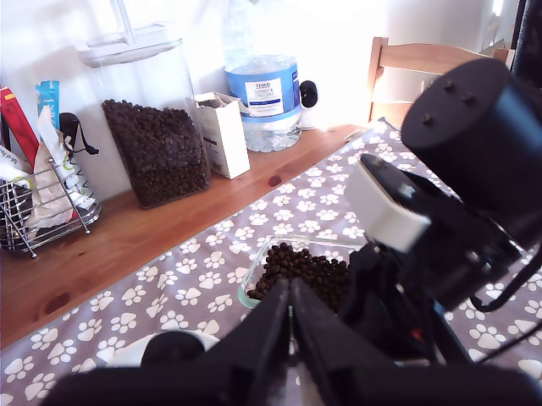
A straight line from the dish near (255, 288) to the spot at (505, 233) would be 28 cm long.
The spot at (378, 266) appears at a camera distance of 27 cm.
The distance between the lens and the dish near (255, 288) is 44 cm.
